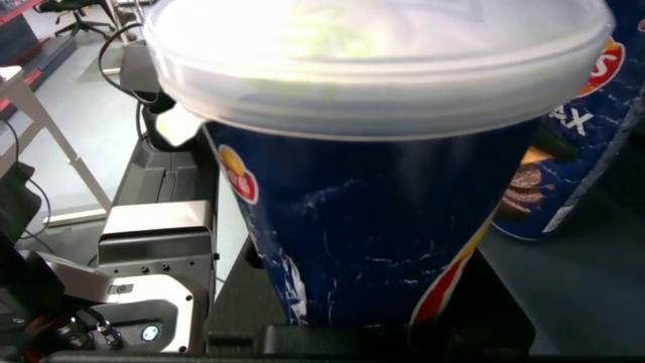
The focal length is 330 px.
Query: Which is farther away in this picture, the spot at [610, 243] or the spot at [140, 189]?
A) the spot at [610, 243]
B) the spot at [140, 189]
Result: B
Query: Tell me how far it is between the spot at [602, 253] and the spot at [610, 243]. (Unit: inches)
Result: 0.6 inches.
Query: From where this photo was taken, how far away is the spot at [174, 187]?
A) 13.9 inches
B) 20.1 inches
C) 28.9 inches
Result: B
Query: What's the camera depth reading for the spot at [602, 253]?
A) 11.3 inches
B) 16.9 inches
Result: A
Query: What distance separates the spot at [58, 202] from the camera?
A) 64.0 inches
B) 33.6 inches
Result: A
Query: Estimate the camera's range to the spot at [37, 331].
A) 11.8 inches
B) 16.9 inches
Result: A
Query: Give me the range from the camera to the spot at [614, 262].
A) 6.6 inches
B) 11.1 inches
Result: B
